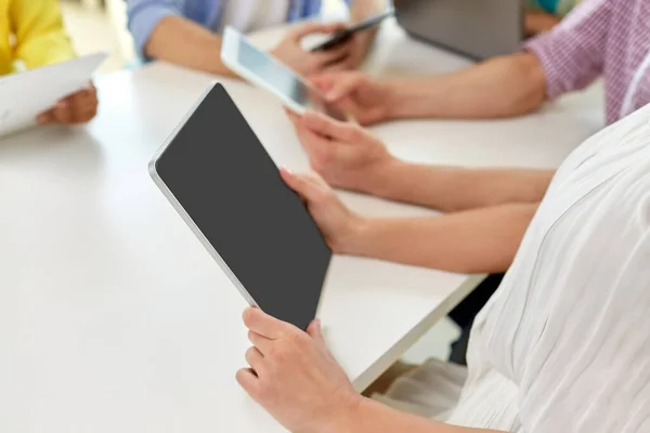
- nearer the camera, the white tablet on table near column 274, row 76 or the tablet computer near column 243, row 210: The tablet computer.
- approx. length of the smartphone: 0.4 ft.
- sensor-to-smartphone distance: 5.4 ft.
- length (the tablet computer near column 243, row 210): 0.8 ft.
